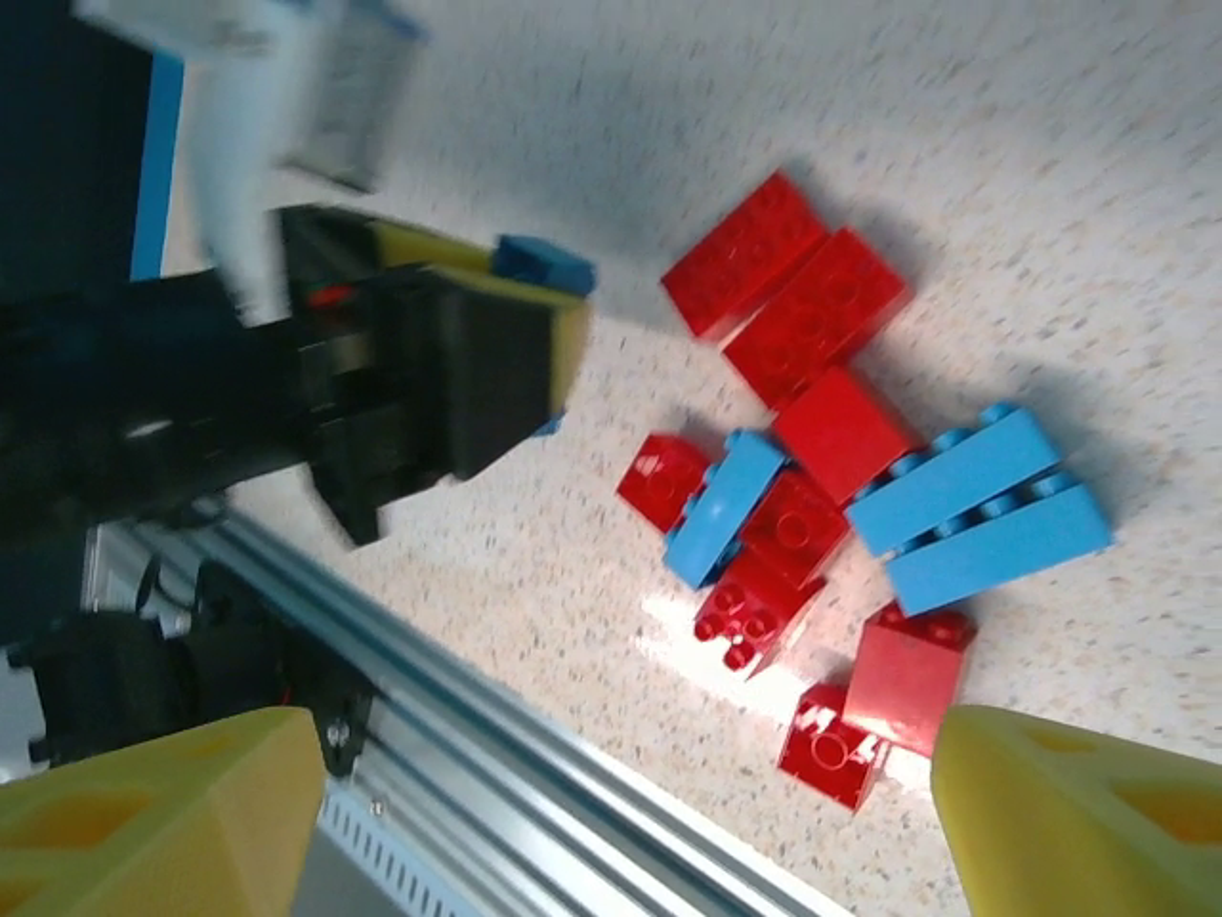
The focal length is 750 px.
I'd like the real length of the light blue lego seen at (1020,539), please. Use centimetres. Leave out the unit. 6.3
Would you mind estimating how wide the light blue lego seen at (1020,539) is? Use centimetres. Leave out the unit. 2.4
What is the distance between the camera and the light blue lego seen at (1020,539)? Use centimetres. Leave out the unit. 22.4
